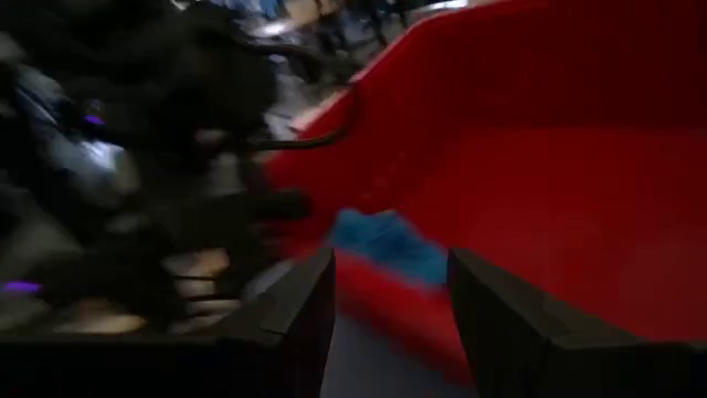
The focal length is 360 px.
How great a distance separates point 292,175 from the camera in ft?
1.345

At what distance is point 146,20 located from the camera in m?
0.203

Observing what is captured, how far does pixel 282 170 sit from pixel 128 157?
0.597 ft

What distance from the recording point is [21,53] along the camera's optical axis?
0.205 metres

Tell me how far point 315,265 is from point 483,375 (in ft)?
0.155

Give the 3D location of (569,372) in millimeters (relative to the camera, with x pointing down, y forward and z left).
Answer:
(26, 55, -33)

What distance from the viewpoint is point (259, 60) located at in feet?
0.766

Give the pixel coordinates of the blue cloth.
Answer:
[381,243]

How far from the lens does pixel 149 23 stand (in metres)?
0.201

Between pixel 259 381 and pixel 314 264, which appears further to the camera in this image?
pixel 314 264

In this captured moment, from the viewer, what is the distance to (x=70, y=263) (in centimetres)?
21.5

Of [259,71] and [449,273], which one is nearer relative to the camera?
[449,273]

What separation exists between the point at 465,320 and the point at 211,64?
19.3cm

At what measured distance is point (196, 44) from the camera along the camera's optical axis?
20.0cm

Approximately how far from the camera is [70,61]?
208 mm

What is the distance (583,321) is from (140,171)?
25.0 cm

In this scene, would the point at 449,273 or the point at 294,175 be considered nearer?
the point at 449,273

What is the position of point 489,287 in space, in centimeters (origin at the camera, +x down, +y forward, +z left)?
(1.9, 7.9, -2.9)
